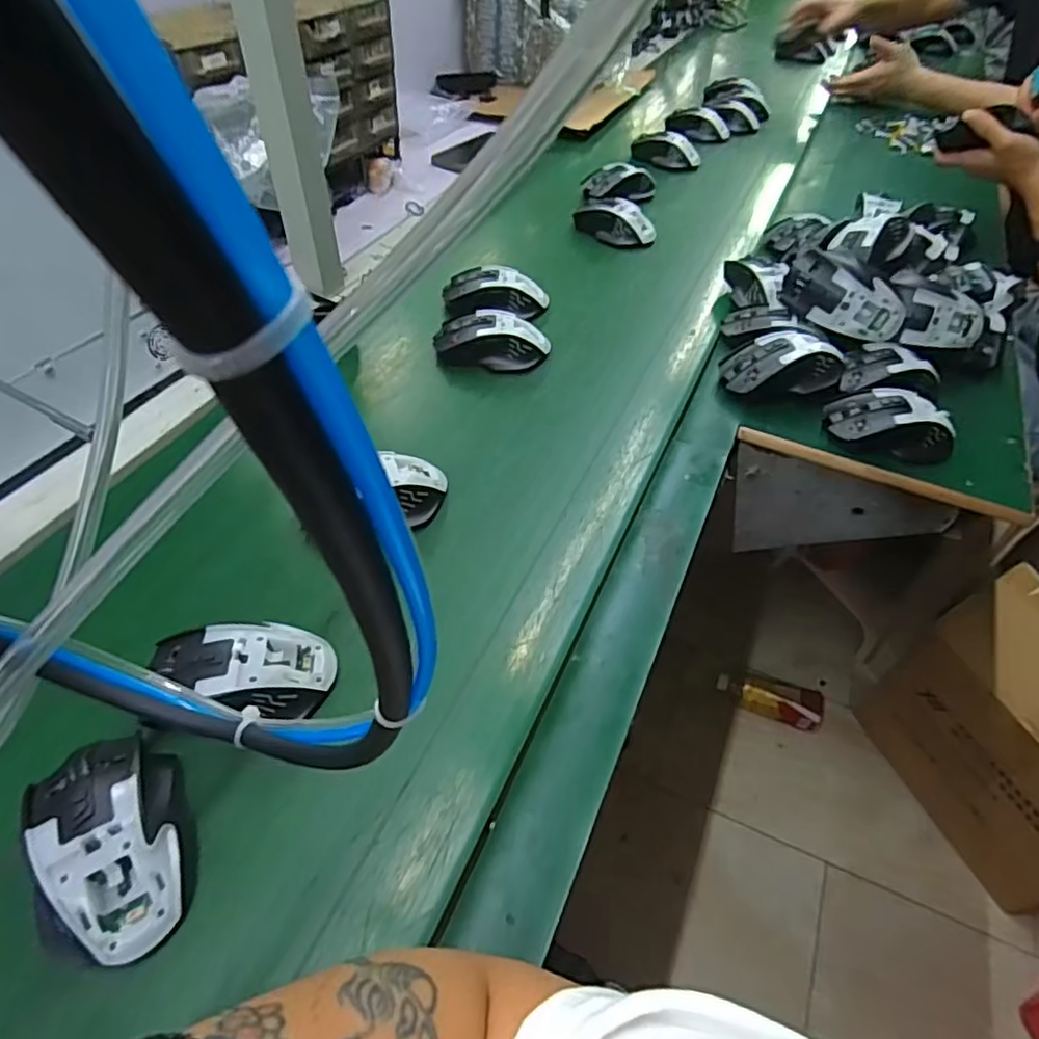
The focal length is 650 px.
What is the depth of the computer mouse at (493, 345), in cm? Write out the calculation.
Opposite edges: (435, 334), (551, 349)
Physical size ≈ 12.1 cm
Size in pixels = √((551 - 435)² + (349 - 334)²) = 117 px
Distance = focal length × physical size / size in pixels = 650 × 12.1 / 117 = 67.2 cm
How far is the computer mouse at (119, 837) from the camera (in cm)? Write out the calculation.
Opposite edges: (108, 739), (108, 968)
Physical size ≈ 12.1 cm
Size in pixels = 968 - 739 = 229 px
Distance = focal length × physical size / size in pixels = 650 × 12.1 / 229 = 34.3 cm
